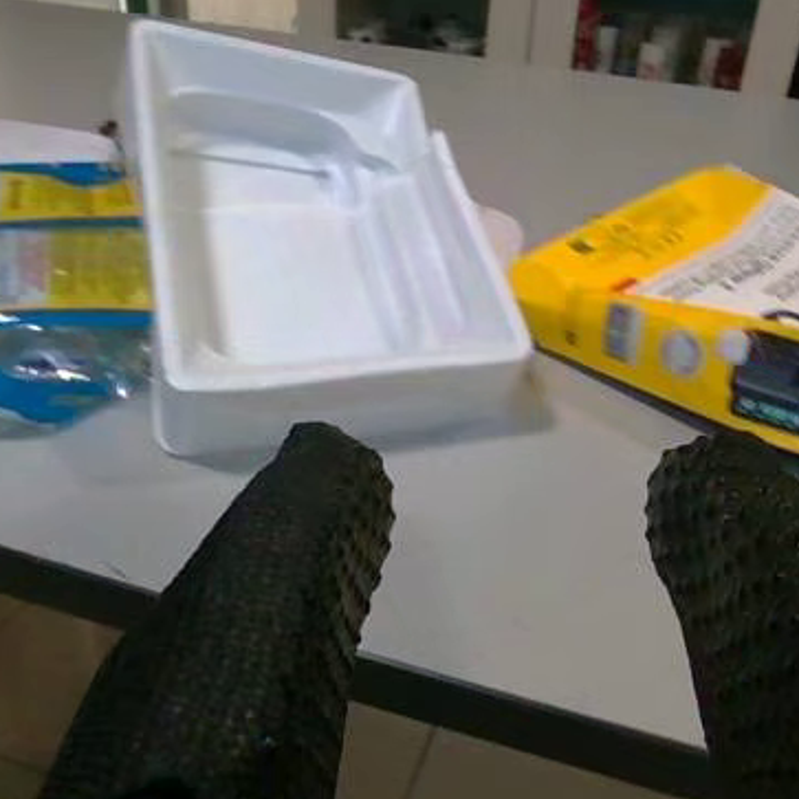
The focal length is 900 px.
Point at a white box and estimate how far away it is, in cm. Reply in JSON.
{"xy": [331, 285], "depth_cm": 27.6}
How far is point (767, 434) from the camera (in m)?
0.25
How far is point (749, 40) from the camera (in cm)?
117.7
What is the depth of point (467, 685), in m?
0.19
